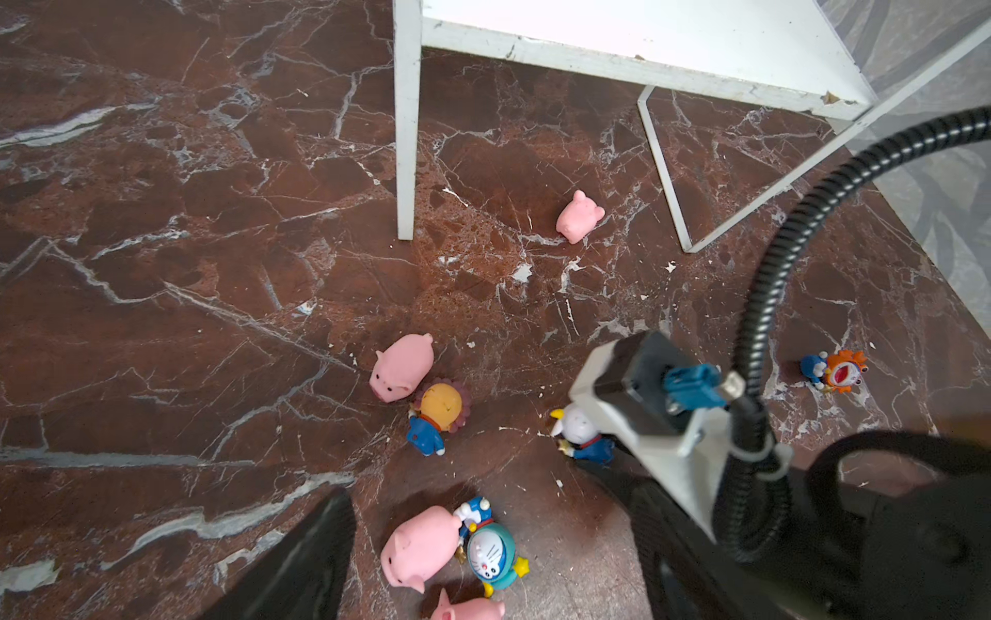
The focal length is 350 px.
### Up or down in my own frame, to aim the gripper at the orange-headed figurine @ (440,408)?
down

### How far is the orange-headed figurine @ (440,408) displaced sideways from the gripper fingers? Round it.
3 cm left

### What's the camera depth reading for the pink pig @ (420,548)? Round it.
roughly 20 cm

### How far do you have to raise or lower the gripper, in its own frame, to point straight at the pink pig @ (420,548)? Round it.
12 cm down

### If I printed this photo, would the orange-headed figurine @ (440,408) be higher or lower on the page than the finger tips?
higher

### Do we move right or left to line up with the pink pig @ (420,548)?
left

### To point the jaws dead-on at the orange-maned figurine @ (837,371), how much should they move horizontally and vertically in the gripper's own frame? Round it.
32 cm right, then 11 cm down

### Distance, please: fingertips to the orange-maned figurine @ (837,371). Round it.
roughly 39 cm

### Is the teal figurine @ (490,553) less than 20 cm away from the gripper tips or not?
yes

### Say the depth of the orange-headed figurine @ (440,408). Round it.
roughly 22 cm

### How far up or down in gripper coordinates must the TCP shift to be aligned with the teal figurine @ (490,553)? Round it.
12 cm down

